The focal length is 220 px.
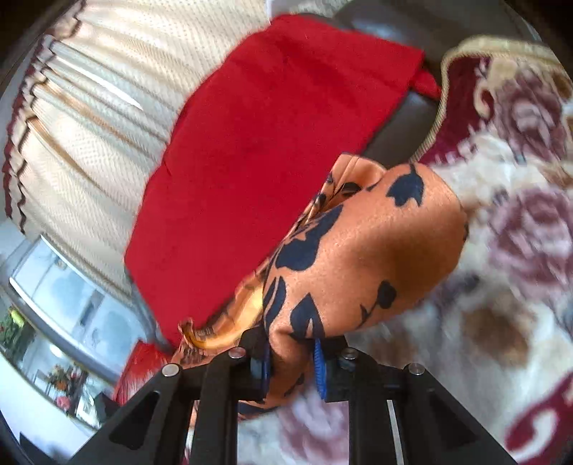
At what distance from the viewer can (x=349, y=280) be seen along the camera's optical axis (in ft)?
0.218

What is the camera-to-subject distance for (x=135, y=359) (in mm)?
611

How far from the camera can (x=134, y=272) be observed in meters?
0.817

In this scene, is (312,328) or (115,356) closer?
(312,328)

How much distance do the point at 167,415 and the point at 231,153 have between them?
0.535m

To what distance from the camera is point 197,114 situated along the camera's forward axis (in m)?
0.504

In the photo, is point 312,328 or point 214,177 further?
point 214,177

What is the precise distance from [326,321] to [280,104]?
1.560 feet

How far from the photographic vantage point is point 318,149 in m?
0.406

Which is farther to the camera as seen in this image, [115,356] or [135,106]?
[115,356]

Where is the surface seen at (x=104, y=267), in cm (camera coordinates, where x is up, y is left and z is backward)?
(-13.3, 111.4, -101.0)

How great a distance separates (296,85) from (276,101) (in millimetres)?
58

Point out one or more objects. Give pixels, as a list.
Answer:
- floral blanket [519, 250]

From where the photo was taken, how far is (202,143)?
0.522m

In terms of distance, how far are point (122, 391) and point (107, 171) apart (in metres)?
0.929

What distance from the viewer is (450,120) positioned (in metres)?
0.256

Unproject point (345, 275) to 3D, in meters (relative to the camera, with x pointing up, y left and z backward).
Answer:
(-0.009, -0.019, -0.066)

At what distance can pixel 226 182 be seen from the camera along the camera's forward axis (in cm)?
51.6
